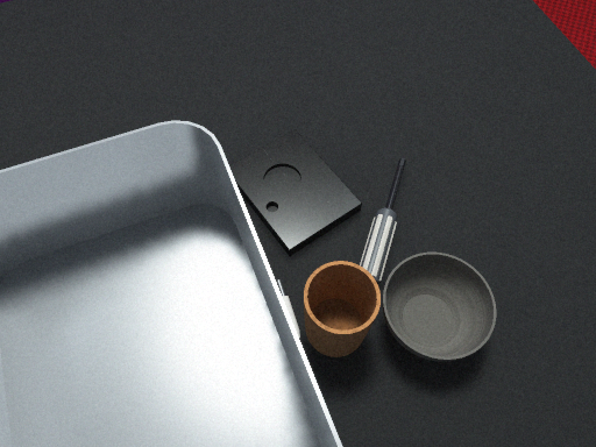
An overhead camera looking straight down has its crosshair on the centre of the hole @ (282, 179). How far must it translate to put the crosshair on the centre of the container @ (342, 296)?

155 mm

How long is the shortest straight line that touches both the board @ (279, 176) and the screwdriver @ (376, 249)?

16 mm

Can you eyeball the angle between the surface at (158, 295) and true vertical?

90 deg

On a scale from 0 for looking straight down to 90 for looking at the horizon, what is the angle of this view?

28 deg

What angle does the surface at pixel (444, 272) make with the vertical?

28 deg

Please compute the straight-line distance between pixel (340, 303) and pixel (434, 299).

85 mm

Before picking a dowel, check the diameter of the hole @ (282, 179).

38 mm

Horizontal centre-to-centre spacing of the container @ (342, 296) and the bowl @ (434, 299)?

82 mm

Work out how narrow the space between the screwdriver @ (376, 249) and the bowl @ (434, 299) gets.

14 mm

